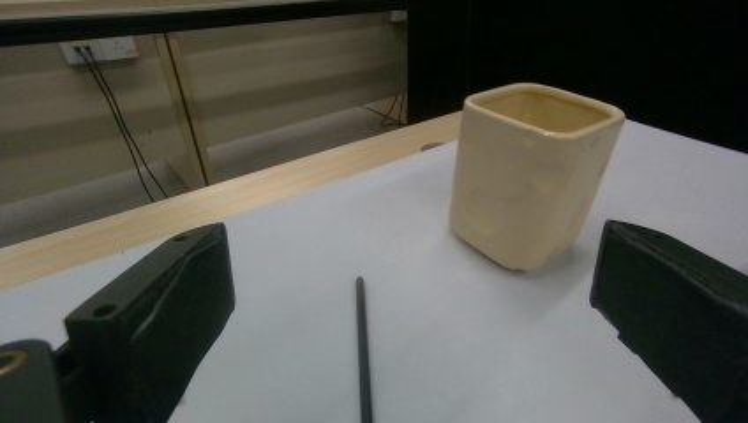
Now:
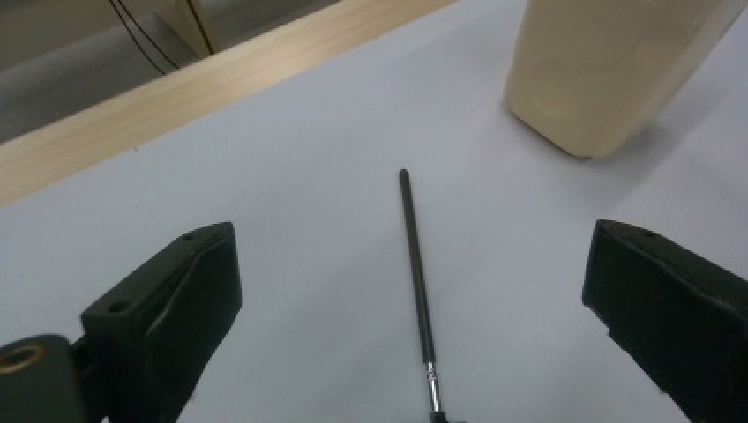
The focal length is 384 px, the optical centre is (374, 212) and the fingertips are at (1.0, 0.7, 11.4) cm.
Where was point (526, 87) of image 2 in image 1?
[463, 212]
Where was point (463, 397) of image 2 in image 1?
out of view
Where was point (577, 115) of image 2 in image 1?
[503, 232]
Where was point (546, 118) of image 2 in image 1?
[481, 237]
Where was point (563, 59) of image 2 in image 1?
[485, 188]
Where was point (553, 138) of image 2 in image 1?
[489, 254]
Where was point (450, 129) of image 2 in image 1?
[404, 247]
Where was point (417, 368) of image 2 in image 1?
out of view
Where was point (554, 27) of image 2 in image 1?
[475, 165]
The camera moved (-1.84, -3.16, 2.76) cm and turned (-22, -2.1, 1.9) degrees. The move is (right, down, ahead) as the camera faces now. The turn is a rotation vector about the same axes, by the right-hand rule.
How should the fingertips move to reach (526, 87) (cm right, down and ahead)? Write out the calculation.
In image 1: (463, 212)
Lens distortion: small
Without the rotation = (463, 212) rotated by (22, 2.1, -1.9) degrees = (483, 52)
Shift in x = 483 - 526 = -43 px
Pixels from centre = 483 - 374 = 109 px
Depth = (focal length * move right - pixels from centre * move ahead) / shift = (384 * (-1.84) - 109 * 2.76) / (-43) = (-706.56 - 300.84) / (-43) = -1007.4 / (-43) = 23.4 cm
Right of the camera = (x - centre x) * depth / focal length = (526 - 374) * 23.4 / 384 = 9.3 cm
Down from the camera = (y - centre y) * depth / focal length = (87 - 212) * 23.4 / 384 = -7.6 cm
From the fingertips = (right, down, depth) - fingertips = (9.3, -7.6, 23.4) - (1.0, 0.7, 11.4) = (8.3, -8.3, 12.0) cm
Would the fingertips close on that exact spot? no
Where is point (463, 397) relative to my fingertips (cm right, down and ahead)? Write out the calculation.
In image 1: out of view, so can't triangulate
Estimated depth: about 16.9 cm
Right of the camera = (x - centre x) * depth / focal length = (463 - 374) * 16.9 / 384 = 3.9 cm
Down from the camera = (y - centre y) * depth / focal length = (397 - 212) * 16.9 / 384 = 8.1 cm
From the fingertips = (right, down, depth) - fingertips = (3.9, 8.1, 16.9) - (1.0, 0.7, 11.4) = (2.9, 7.4, 5.5) cm
Would the fingertips close on that exact spot? no
